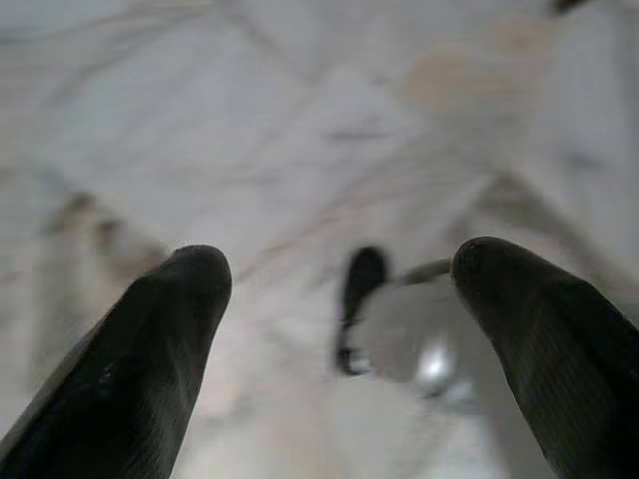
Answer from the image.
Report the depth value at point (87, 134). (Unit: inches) ~30.5 in
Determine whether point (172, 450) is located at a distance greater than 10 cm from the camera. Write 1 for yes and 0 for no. 0
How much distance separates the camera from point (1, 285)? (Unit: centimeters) ~74.0 cm
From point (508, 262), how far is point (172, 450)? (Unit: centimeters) ~7.5 cm
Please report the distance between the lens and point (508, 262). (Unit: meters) ~0.086 m
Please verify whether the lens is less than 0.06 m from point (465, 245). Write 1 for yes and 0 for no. 0
